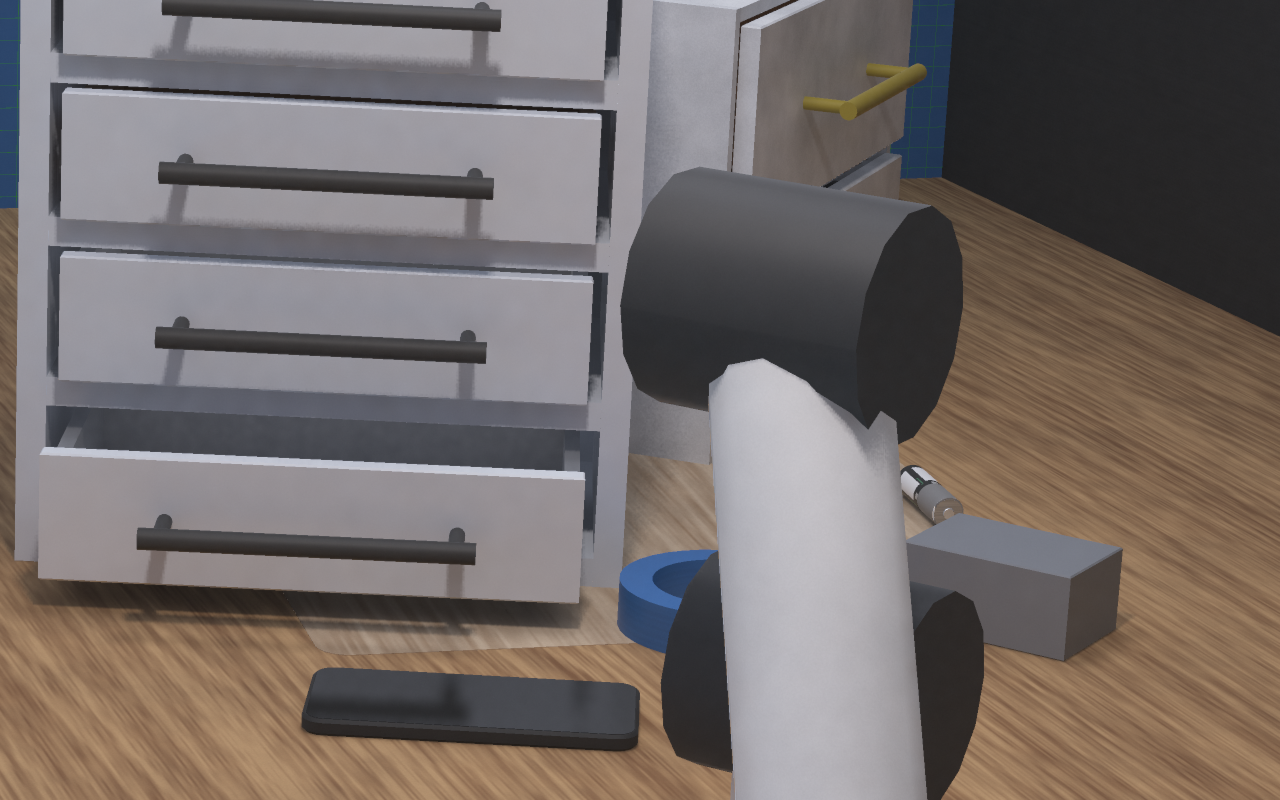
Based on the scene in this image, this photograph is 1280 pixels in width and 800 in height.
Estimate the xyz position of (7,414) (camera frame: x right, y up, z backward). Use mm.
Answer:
(-372, -9, -2256)

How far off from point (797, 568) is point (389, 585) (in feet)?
1.873

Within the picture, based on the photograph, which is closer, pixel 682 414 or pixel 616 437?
pixel 616 437

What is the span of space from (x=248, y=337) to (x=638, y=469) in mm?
365

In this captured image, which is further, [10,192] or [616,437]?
[10,192]

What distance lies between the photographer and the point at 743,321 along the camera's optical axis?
1.393 meters

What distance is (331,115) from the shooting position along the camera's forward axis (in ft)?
6.294

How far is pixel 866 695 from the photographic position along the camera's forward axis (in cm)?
136.1

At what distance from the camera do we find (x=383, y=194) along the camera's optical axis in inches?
74.68

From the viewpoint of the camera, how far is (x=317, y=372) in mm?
1953

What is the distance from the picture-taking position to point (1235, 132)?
8.692 feet

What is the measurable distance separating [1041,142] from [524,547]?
109.9 centimetres

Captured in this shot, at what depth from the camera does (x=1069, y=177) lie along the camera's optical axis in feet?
9.423

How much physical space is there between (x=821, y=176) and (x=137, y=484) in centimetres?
58.9

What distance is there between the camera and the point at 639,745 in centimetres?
177.4

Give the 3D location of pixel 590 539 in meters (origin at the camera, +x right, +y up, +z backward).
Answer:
(-0.026, -0.074, -2.026)

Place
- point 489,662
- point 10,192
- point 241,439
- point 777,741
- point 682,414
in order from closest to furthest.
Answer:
point 777,741, point 489,662, point 241,439, point 682,414, point 10,192
